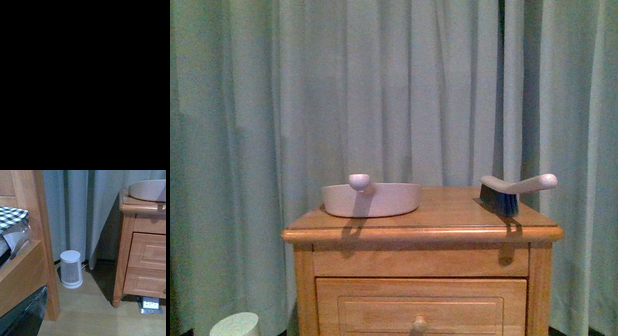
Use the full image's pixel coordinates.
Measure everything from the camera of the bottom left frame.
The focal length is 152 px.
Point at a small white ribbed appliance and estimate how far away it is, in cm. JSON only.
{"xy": [71, 269], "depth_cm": 81.8}
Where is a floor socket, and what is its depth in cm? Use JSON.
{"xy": [150, 303], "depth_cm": 73.5}
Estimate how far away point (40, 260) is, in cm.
48.1
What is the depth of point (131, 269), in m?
0.612
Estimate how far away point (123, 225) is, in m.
0.521
